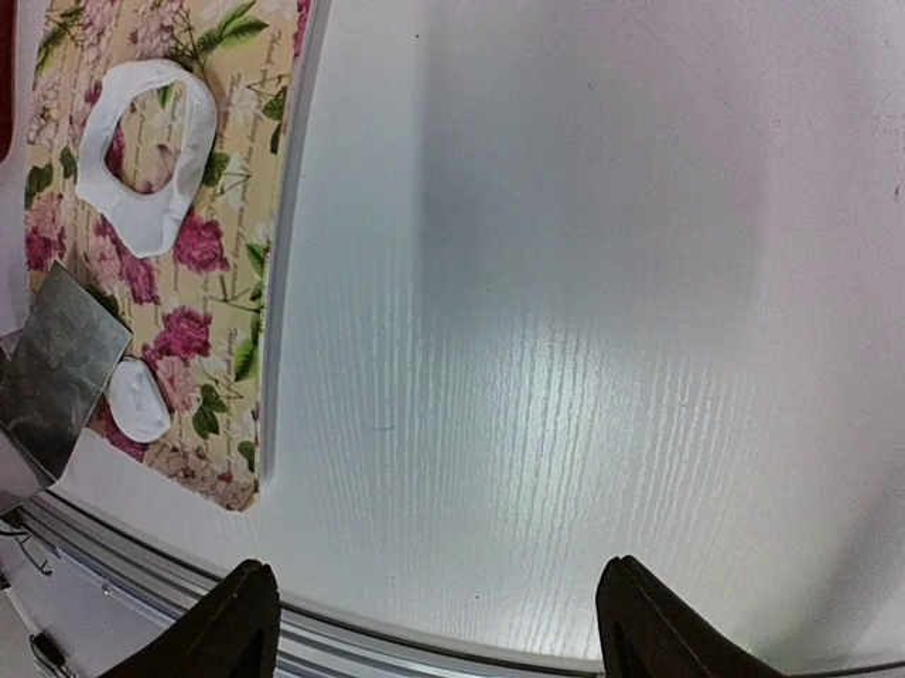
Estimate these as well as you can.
Distance from the fingertips to the flowered tray @ [190, 302]: 18.8 cm.
